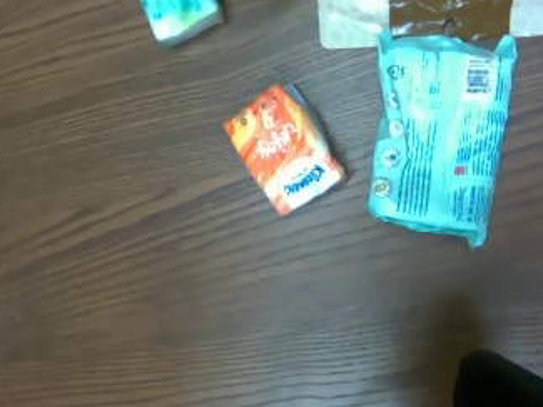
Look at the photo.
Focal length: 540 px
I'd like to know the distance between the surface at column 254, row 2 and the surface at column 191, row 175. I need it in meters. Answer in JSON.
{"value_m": 0.132}

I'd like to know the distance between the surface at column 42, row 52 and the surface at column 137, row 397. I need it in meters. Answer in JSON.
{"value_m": 0.290}

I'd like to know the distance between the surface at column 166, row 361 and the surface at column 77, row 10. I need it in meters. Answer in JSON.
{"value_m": 0.284}

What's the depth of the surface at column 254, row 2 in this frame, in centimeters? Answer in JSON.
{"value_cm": 37.3}

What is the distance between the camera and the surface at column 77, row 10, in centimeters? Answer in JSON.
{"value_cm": 40.4}

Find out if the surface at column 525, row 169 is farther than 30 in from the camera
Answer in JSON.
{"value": false}

